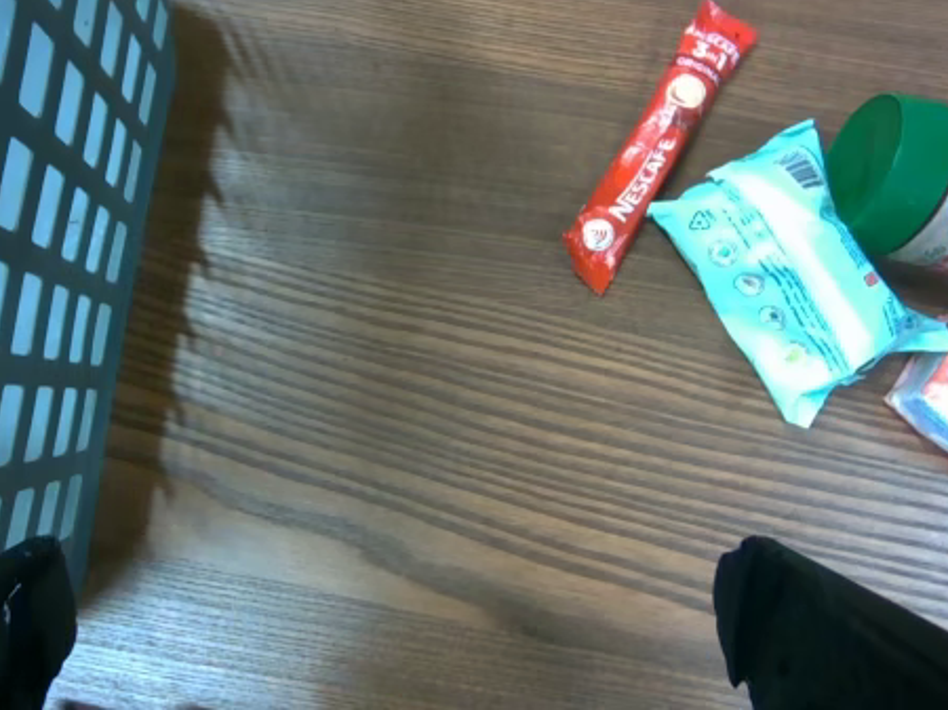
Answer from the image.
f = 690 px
Measured along the approach axis, the fingertips are short of the barcode by 233 millimetres.
The move that takes the tool tip to the red sachet at [719, 43], in its own frame, is 155 millimetres right, 53 millimetres up and 291 millimetres forward.
For a straight-on approach to the barcode, shift the end effector 175 millimetres right and 7 millimetres up.
